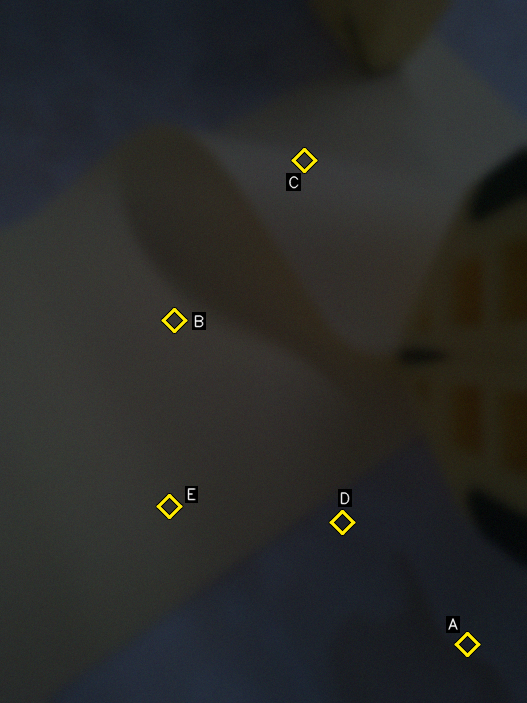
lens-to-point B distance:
103 millimeters
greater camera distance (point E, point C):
Point C
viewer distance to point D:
90 millimeters
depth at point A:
84 millimeters
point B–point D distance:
59 millimeters
